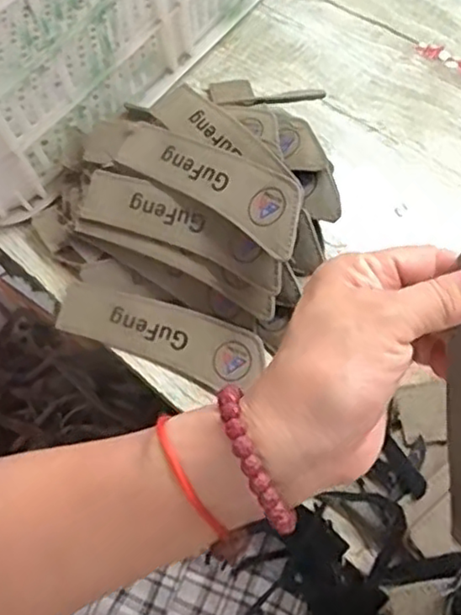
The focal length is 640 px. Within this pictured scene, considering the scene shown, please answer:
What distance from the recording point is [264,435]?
0.799 ft

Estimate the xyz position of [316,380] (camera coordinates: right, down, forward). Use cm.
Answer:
(3.1, 2.6, 23.8)

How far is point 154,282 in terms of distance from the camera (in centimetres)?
45.4

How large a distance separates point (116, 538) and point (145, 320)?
198 millimetres

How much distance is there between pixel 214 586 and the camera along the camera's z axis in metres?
0.399

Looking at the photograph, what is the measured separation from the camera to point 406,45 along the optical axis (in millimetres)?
549

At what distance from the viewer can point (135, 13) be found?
45.8 centimetres

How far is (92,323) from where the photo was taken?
0.452 m

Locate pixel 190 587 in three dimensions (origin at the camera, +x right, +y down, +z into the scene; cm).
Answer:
(-2.3, 16.3, 39.8)

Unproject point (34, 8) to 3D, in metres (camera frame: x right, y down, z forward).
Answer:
(-0.120, -0.182, 0.374)

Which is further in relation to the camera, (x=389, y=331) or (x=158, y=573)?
(x=158, y=573)

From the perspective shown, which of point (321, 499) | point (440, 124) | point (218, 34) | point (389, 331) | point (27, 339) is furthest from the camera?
point (27, 339)

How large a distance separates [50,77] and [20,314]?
0.718m

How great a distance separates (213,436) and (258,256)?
178 millimetres

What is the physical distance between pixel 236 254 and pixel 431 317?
18.4 centimetres

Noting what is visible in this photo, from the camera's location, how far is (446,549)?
364 millimetres

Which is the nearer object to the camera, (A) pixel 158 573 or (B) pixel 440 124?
(A) pixel 158 573

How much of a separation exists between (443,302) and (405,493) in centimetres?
16.0

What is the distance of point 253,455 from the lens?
24.1 cm

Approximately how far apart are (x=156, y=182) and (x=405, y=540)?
26.9cm

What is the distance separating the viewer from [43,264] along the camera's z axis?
48.5cm

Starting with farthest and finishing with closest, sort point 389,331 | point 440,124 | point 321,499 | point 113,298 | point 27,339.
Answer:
point 27,339
point 440,124
point 113,298
point 321,499
point 389,331

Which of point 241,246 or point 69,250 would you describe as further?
point 69,250
